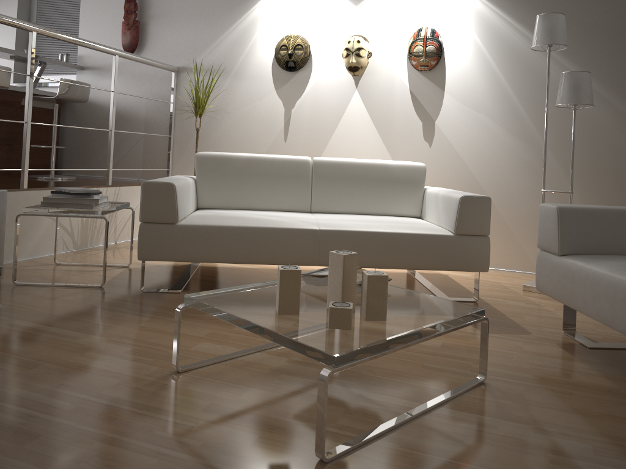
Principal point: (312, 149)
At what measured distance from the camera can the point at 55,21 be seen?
556cm

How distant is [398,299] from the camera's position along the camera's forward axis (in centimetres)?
186

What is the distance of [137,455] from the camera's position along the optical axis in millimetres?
1269

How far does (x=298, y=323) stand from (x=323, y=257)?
114 centimetres

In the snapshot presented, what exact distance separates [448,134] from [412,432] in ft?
9.06

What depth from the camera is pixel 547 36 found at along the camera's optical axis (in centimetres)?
317

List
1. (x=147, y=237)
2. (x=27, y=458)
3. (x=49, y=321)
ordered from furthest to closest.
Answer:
1. (x=147, y=237)
2. (x=49, y=321)
3. (x=27, y=458)

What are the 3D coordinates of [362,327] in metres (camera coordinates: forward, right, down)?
(1.53, 0.14, 0.51)

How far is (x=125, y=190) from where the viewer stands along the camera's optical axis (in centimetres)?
423

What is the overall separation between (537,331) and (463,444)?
1179mm

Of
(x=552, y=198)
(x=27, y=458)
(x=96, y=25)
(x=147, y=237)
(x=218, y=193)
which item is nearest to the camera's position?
(x=27, y=458)

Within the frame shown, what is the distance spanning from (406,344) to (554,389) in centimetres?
66

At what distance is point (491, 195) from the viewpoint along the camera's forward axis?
12.6 feet

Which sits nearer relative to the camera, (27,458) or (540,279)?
(27,458)

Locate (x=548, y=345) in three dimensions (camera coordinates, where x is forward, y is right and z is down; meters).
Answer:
(2.22, 0.98, 0.81)

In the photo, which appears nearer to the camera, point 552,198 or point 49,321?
point 49,321

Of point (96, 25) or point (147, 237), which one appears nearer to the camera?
point (147, 237)

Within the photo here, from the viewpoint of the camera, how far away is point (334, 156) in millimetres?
4269

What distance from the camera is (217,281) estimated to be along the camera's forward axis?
10.0ft

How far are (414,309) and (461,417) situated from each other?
1.09 ft

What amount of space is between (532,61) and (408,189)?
135 centimetres

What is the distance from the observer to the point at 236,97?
4605 mm

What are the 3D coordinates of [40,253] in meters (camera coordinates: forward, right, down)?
(3.50, -1.78, 0.69)
